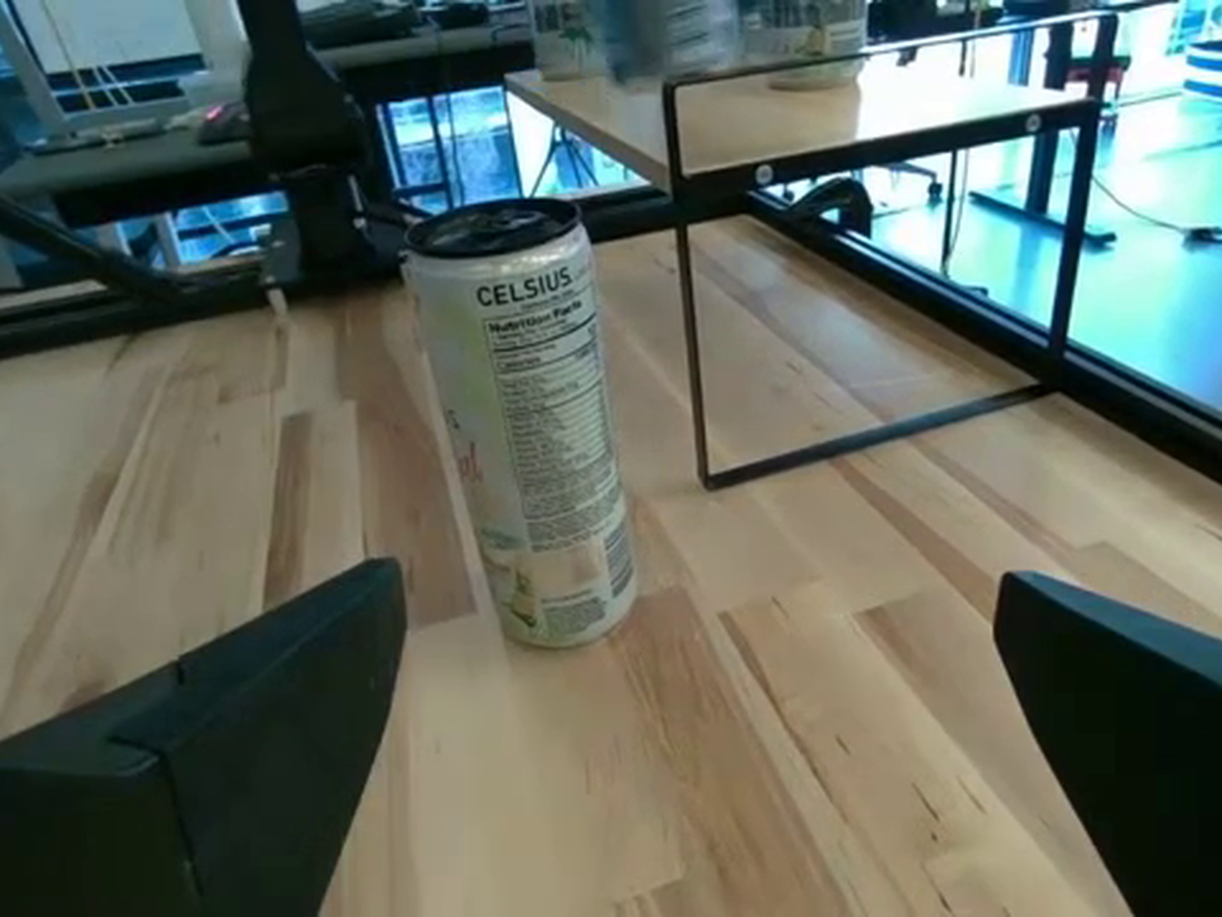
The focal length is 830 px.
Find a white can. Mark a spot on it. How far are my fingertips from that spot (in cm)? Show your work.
Where the fingertips would meet: at (721, 603), depth ≈ 10.9 cm
White can: at (500, 263), depth ≈ 23.4 cm
Ahead = object depth − fingertip depth = 23.4 − 10.9 = 12.5 cm
Right of the fingertips ≈ -5.0 cm
Down from the fingertips ≈ -7.5 cm
Straight-line distance = √(ahead² + right² + down²) = √(12.5² + (-5.0)² + (-7.5)²) = 15.4 cm
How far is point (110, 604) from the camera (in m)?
0.367
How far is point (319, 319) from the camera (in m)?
0.643
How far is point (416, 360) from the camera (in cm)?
55.9
